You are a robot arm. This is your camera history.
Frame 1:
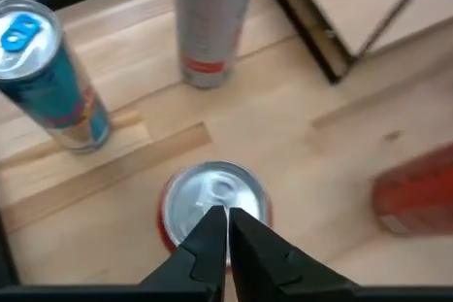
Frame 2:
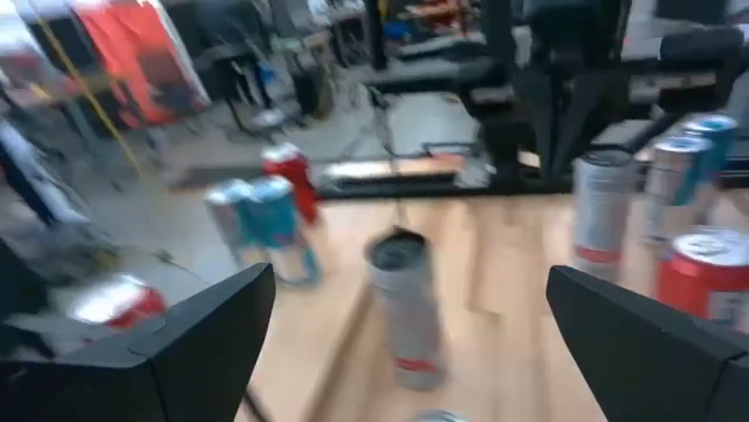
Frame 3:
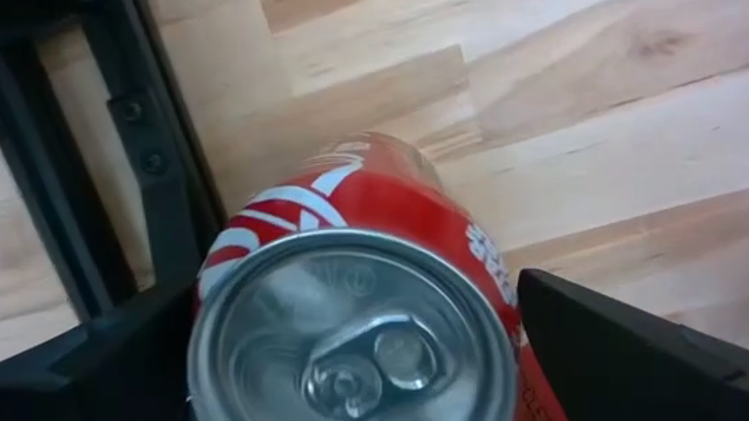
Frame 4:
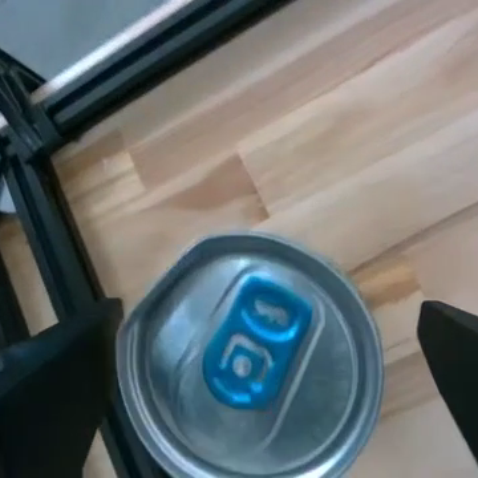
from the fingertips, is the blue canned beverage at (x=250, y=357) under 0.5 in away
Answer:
No.
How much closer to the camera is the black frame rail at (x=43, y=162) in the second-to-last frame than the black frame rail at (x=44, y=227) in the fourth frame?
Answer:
2.0 in.
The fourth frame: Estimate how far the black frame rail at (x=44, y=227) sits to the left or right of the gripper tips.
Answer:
Left 4.5 in.
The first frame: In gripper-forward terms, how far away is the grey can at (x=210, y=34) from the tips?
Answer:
About 6.1 in.
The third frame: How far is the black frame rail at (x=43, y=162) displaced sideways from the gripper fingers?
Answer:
Left 5.0 in.
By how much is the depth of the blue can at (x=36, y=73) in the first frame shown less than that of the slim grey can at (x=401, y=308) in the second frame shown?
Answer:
6.1 in.
